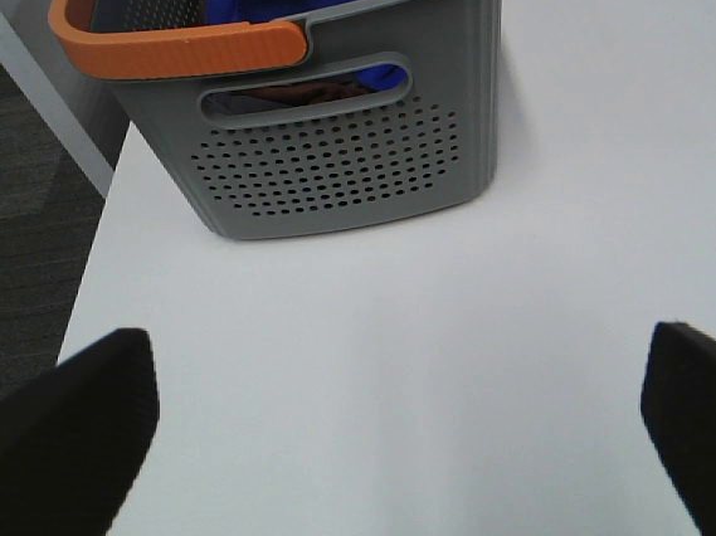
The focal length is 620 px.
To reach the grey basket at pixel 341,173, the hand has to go left.
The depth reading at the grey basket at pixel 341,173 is 0.408 m.
